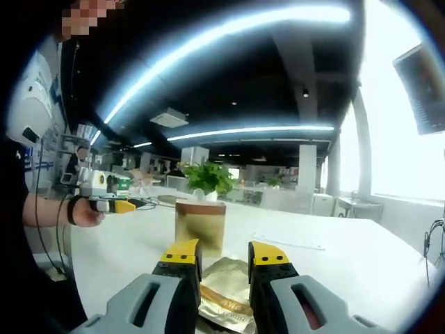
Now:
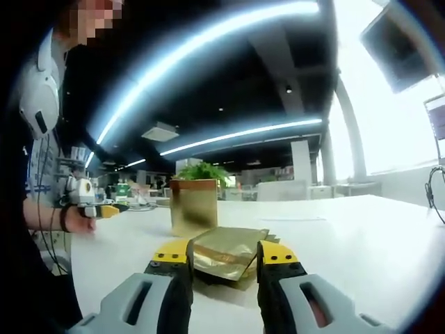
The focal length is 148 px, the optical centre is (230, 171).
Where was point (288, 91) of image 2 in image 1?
[305, 95]
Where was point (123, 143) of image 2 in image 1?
[131, 125]
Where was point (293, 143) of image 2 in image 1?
[301, 146]
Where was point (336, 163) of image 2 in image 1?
[341, 173]
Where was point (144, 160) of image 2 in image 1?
[151, 143]
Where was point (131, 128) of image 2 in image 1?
[140, 111]
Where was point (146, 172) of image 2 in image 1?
[151, 155]
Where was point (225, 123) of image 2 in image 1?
[236, 117]
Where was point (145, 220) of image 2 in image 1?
[146, 225]
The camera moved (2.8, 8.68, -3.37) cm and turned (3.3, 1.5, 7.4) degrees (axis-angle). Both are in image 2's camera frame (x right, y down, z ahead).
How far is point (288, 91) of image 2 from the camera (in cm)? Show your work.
Match in image 1: (305, 95)
Lens distortion: too large to triangulate
Depth ≈ 260.0 cm
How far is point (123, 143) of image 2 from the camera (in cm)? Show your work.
Match in image 1: (131, 125)
Lens distortion: too large to triangulate
Depth ≈ 411.4 cm
